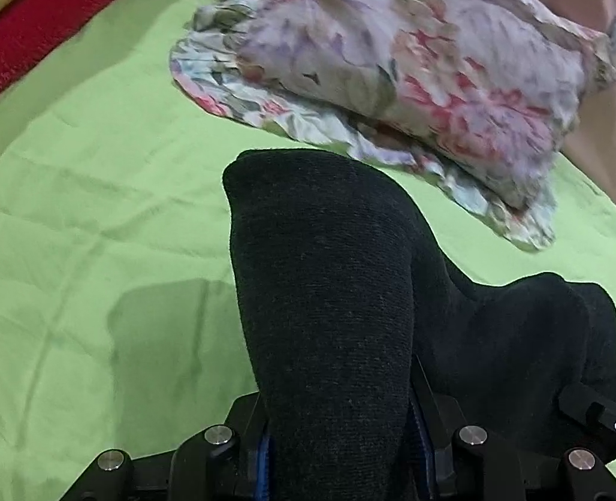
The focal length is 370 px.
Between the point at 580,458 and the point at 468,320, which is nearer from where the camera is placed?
the point at 580,458

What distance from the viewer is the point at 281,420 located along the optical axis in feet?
0.27

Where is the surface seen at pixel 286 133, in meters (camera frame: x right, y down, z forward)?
(-0.020, -0.098, 0.303)

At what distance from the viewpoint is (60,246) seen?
19.4 centimetres

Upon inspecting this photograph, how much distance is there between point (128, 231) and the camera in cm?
21.8

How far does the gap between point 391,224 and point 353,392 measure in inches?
2.14

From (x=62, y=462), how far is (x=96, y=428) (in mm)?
31

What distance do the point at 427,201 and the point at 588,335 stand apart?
210mm

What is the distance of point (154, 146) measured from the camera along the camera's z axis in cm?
25.0

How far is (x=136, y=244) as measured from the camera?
0.713 ft

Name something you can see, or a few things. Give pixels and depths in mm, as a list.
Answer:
- dark pants (329, 323): 91 mm
- green sheet (54, 227): 195 mm

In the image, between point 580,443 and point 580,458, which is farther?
point 580,443

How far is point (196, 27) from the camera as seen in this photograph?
0.974 ft

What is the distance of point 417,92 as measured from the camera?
299 millimetres

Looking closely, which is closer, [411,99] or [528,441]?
[528,441]

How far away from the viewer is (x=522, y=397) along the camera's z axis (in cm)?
14.9

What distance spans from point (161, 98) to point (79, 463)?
10.42 inches

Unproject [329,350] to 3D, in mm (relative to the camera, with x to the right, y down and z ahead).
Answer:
(5, 24, 88)
